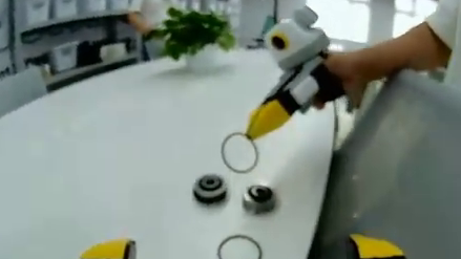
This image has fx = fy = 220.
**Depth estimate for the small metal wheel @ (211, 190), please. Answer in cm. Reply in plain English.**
26.5cm or so.

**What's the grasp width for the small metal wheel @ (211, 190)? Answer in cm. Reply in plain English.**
Around 4.1cm across.

